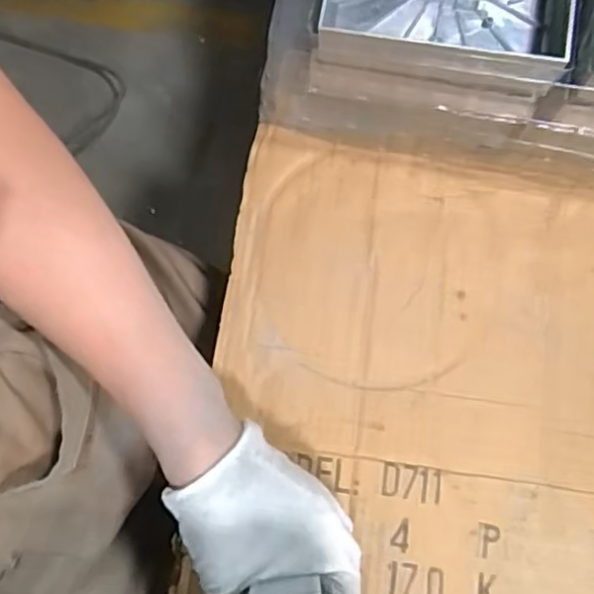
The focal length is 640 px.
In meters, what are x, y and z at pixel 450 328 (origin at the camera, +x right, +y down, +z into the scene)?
(0.100, 0.019, 0.425)

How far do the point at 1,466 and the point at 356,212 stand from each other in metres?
0.265

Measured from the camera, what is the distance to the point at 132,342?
31.6cm

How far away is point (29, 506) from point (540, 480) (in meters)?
0.297

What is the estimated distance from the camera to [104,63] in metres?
1.243

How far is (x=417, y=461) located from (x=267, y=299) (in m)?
0.139

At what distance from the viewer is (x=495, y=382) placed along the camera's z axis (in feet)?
1.377

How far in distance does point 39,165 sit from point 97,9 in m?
1.131

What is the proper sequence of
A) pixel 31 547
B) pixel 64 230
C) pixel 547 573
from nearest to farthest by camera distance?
pixel 64 230
pixel 31 547
pixel 547 573

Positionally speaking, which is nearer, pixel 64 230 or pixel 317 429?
pixel 64 230

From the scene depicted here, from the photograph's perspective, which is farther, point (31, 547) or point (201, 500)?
point (31, 547)

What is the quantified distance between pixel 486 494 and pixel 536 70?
0.249m

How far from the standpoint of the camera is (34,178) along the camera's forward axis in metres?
0.301

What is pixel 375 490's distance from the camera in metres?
0.403

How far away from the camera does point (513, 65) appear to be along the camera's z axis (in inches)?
13.46

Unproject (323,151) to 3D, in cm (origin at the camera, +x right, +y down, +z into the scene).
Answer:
(1.8, -10.3, 44.9)

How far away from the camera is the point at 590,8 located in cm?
34.7

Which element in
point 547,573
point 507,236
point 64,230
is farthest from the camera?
point 507,236

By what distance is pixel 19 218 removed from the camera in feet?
0.972

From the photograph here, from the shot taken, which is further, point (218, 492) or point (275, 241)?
point (275, 241)

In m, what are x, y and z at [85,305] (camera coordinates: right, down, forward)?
(-0.103, 0.003, 0.310)

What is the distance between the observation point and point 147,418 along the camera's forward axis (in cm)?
32.0

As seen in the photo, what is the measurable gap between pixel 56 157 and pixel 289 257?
0.173 meters
